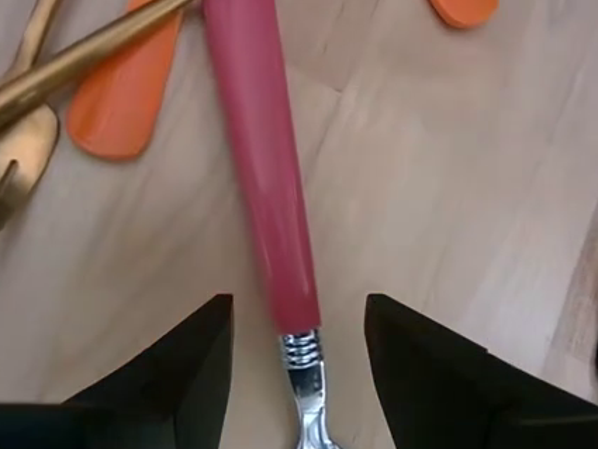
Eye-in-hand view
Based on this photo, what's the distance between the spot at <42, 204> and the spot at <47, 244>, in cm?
1.0 cm
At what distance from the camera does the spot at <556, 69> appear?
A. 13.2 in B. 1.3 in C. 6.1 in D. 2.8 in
C
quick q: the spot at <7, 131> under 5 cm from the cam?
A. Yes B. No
B
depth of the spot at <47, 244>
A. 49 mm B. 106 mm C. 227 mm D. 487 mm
B
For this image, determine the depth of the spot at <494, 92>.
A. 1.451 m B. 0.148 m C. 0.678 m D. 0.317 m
B
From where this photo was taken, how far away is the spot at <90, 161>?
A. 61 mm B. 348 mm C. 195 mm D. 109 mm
D
